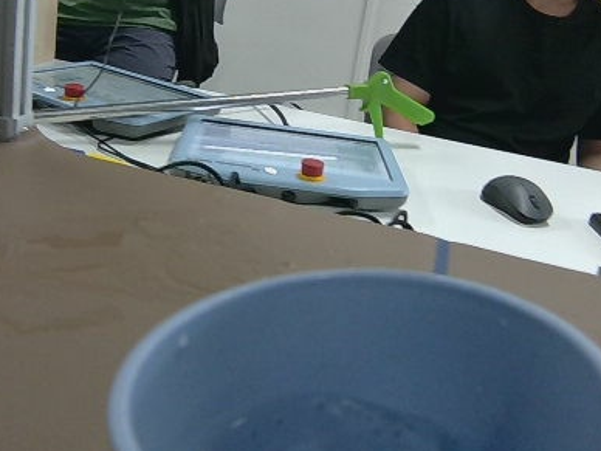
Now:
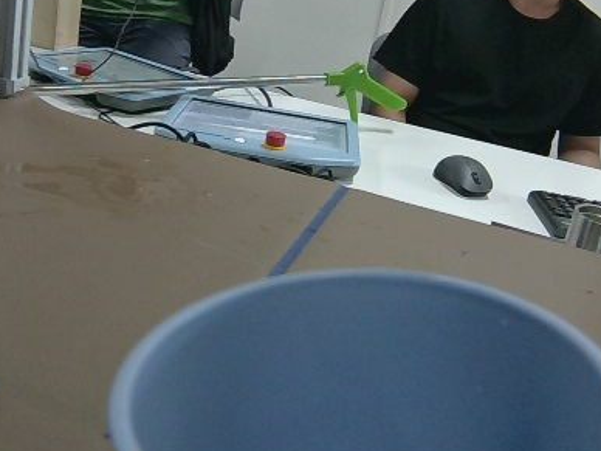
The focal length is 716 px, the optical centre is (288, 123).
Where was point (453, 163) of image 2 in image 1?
[504, 185]
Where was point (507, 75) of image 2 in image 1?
[526, 77]
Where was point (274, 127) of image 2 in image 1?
[301, 151]
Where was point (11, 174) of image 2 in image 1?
[37, 255]
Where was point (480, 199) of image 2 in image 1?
[543, 227]
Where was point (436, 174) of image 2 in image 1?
[484, 197]
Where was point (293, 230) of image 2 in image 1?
hidden
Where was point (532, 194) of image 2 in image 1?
[594, 217]
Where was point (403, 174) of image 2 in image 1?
[451, 200]
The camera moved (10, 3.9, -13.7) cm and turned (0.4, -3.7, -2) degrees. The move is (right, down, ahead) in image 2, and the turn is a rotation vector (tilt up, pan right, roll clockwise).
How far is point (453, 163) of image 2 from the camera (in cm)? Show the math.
In image 1: (504, 185)
Lens distortion: small
Without the rotation = (504, 185) rotated by (-0.4, 3.7, 2) degrees = (553, 200)
Parallax in x = 553 − 453 = 100 px
Pixels from centre = 553 − 288 = 265 px
Depth = (focal length × move right − pixels from centre × move ahead) / parallax = (716 × 10 − 265 × (-13.7)) / 100 = (7160 − (-3630.5)) / 100 = 10790.5 / 100 = 107.9 cm
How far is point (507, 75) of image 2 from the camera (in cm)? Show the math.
In image 1: (526, 77)
Lens distortion: small
Without the rotation = (526, 77) rotated by (-0.4, 3.7, 2) degrees = (580, 90)
Parallax in x = 580 − 507 = 73 px
Pixels from centre = 580 − 288 = 292 px
Depth = (focal length × move right − pixels from centre × move ahead) / parallax = (716 × 10 − 292 × (-13.7)) / 73 = (7160 − (-4000.4)) / 73 = 11160.4 / 73 = 152.9 cm
